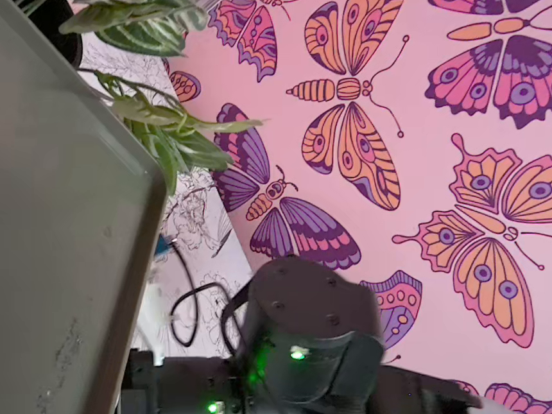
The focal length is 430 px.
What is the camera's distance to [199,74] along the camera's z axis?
755 mm

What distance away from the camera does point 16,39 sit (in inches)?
6.38

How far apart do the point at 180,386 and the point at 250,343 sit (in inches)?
1.94

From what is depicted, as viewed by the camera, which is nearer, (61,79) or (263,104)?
(61,79)

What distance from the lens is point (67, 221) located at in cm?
15.2

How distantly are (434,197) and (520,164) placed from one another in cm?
9.3

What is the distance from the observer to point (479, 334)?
69.4 centimetres

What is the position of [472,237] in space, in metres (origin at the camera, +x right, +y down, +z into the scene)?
(0.239, 0.039, 0.678)

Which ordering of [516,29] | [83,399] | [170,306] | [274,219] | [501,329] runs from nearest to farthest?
[83,399] → [170,306] → [516,29] → [501,329] → [274,219]

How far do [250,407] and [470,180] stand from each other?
50.5 centimetres

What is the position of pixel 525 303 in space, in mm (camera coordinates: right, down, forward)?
(294, 116, 673)

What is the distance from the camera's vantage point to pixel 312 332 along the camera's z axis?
233 millimetres

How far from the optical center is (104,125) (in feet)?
0.640

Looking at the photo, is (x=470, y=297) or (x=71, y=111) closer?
(x=71, y=111)

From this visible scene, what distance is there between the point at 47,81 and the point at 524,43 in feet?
1.972

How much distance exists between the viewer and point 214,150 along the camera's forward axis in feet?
0.732

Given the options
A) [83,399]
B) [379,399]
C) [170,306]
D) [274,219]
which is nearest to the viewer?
[83,399]

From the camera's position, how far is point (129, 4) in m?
0.198

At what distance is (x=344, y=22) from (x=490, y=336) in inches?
17.45

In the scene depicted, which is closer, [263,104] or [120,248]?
[120,248]

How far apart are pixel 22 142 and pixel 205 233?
1.652ft

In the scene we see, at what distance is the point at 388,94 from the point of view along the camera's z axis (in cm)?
67.7

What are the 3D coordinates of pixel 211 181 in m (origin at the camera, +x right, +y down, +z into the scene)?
(-0.111, -0.040, 0.719)
